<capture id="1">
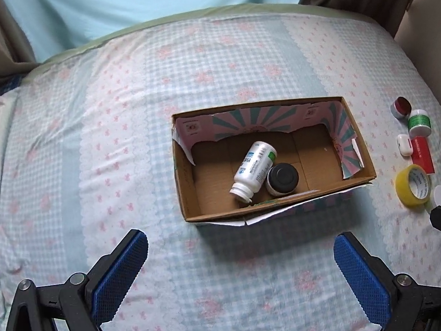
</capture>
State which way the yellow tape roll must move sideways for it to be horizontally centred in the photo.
left
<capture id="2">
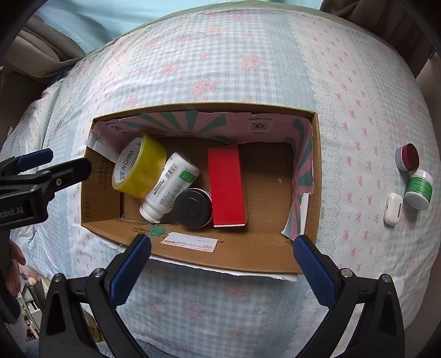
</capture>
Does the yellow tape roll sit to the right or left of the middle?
left
